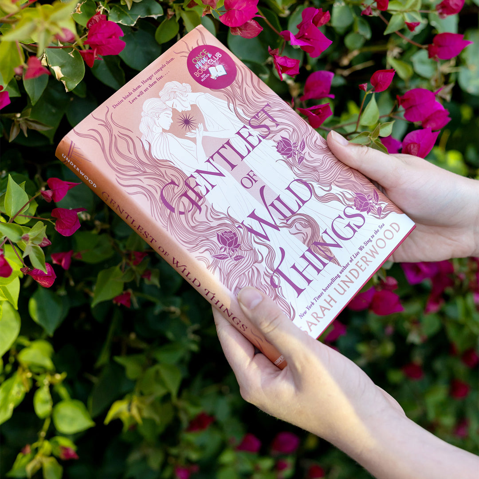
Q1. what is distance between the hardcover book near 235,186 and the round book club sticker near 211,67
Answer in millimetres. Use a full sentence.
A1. The hardcover book near 235,186 and the round book club sticker near 211,67 sit about 91mm from each other.

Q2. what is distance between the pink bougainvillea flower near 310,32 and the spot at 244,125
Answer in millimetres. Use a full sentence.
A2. The pink bougainvillea flower near 310,32 and the spot at 244,125 sit about 81mm from each other.

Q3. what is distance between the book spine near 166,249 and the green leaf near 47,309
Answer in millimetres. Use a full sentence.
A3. The book spine near 166,249 and the green leaf near 47,309 sit about 136mm from each other.

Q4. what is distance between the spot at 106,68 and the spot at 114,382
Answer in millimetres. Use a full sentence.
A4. The spot at 106,68 and the spot at 114,382 sit about 280mm from each other.

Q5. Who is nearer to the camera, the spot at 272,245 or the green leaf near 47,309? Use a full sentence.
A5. Comparing the spot at 272,245 with the green leaf near 47,309, the nearer to the camera is the spot at 272,245.

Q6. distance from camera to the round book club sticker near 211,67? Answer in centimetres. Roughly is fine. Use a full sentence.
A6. The camera is separated from the round book club sticker near 211,67 by 39cm.

